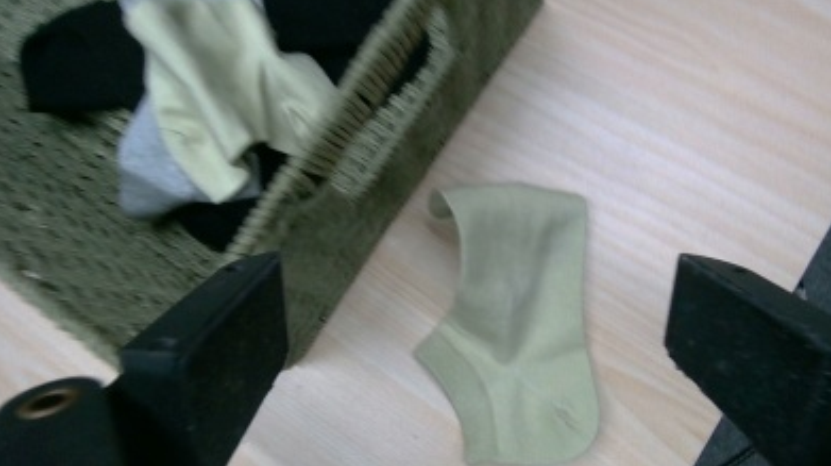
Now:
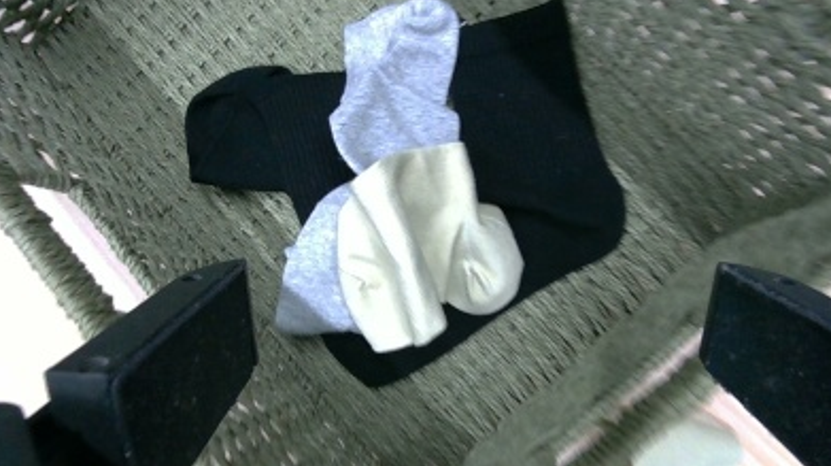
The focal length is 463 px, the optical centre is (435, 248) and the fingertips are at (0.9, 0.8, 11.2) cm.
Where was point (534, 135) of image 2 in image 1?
out of view
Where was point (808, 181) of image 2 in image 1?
out of view
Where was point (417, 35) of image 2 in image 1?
out of view
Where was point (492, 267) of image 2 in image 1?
[304, 98]
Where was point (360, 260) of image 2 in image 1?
[175, 115]
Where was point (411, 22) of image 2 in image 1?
out of view
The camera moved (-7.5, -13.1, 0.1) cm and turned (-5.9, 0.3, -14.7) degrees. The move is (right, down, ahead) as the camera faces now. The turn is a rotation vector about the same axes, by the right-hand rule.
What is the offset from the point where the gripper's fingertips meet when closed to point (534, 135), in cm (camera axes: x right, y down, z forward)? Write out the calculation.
Match in image 1: out of view, so can't triangulate
Estimated depth: about 25.5 cm
Right of the camera = (x - centre x) * depth / focal length = (534 - 435) * 25.5 / 463 = 5.5 cm
Down from the camera = (y - centre y) * depth / focal length = (135 - 248) * 25.5 / 463 = -6.2 cm
From the fingertips = (right, down, depth) - fingertips = (5.5, -6.2, 25.5) - (0.9, 0.8, 11.2) = (4.6, -7.0, 14.3) cm
Between the fingers? no
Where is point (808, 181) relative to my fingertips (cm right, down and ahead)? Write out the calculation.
Match in image 1: out of view, so can't triangulate
Estimated depth: about 19.9 cm
Right of the camera: about 16.2 cm
Down from the camera: about -2.9 cm
From the fingertips = (right, down, depth) - fingertips = (16.2, -2.9, 19.9) - (0.9, 0.8, 11.2) = (15.3, -3.7, 8.7) cm
Between the fingers? no
